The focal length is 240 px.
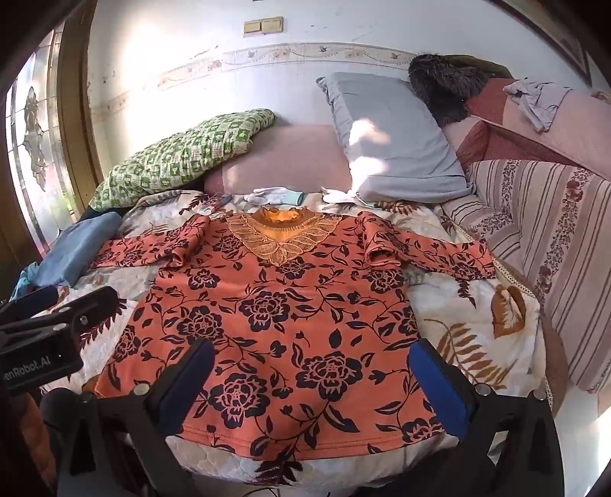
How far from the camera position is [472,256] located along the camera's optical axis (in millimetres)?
441

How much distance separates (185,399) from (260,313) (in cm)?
26.3

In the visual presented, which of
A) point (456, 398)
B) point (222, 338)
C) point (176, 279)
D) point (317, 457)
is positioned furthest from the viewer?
point (176, 279)

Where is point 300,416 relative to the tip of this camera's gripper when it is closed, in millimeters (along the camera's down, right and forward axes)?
(120, -11, 86)

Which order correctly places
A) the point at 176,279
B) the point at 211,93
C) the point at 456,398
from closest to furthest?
1. the point at 456,398
2. the point at 176,279
3. the point at 211,93

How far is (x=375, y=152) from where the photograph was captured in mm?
561

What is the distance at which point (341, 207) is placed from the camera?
64.2 centimetres

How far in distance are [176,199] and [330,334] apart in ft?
2.228

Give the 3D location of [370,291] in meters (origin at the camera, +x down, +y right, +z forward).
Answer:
(0.037, 0.100, 0.379)

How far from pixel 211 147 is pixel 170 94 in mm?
598

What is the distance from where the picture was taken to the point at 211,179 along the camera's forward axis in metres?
0.715

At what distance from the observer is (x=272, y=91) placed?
2.513 ft

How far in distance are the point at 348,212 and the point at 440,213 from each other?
27.0cm

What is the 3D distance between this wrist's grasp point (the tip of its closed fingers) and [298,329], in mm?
201

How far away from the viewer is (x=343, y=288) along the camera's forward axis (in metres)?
0.375

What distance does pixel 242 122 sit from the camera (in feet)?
2.013

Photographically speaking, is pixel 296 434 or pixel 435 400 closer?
pixel 435 400

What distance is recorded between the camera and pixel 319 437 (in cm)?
20.5

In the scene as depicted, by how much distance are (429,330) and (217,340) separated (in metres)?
0.306

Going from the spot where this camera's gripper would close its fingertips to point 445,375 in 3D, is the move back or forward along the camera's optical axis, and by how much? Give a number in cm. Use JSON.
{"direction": "back", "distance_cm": 5.4}

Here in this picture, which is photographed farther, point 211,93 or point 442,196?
point 211,93

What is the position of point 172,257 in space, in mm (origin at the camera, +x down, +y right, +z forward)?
(-25, -297, 446)

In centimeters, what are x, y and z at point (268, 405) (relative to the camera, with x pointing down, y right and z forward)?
(14.7, -4.5, 22.1)

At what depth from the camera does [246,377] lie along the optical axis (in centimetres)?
24.8

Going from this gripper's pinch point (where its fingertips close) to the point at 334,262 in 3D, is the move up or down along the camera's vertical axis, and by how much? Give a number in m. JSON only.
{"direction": "up", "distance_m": 0.049}

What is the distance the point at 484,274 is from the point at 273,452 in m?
0.490

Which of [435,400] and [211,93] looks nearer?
[435,400]
